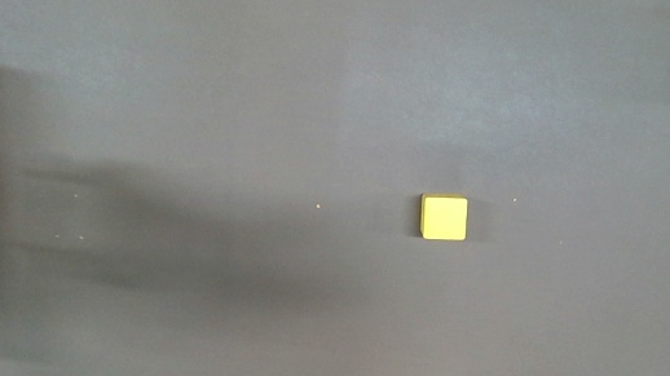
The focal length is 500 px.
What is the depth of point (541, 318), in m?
0.653
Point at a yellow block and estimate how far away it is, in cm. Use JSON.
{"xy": [444, 209], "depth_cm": 57.4}
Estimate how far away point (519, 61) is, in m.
0.584
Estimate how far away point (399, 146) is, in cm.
61.2
